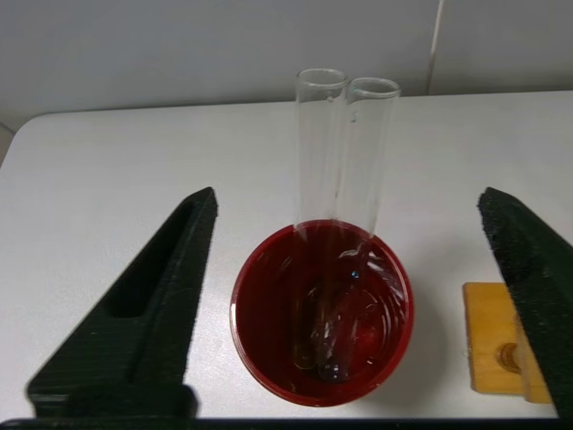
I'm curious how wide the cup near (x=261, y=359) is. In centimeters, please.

Roughly 8 centimeters

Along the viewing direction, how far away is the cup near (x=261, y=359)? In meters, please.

Roughly 0.18 meters

